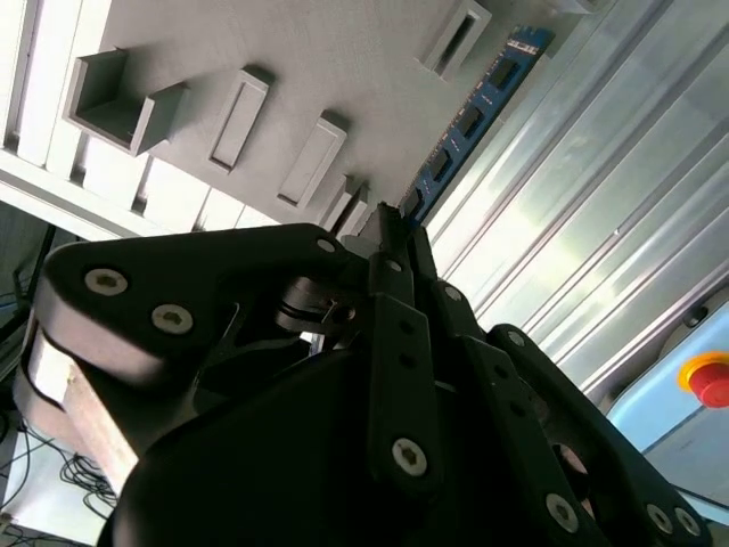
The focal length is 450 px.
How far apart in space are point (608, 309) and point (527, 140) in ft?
0.47

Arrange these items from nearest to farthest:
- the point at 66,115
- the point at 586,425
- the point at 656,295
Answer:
the point at 586,425, the point at 66,115, the point at 656,295

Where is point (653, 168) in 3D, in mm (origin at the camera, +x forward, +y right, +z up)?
(268, 174, 61)

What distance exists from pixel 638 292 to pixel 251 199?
270 millimetres

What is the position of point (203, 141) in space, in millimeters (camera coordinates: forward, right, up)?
(261, -93, 74)

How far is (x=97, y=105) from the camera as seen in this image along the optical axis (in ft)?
0.77

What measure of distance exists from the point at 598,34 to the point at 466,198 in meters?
0.11

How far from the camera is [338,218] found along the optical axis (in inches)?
10.44

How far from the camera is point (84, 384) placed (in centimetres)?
6.9

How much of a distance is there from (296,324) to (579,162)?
8.96 inches

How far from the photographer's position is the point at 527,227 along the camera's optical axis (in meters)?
0.29

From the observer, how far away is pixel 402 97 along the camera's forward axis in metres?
0.25

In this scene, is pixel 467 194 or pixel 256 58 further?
pixel 467 194

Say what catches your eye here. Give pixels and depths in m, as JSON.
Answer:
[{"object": "red button", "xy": [709, 377], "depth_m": 0.288}, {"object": "ram", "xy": [473, 113], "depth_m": 0.147}]

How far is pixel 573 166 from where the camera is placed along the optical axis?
0.882ft

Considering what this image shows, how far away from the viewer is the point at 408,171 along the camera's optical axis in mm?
267

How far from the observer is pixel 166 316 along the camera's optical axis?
7.4cm

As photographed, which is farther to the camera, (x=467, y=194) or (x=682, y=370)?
(x=682, y=370)
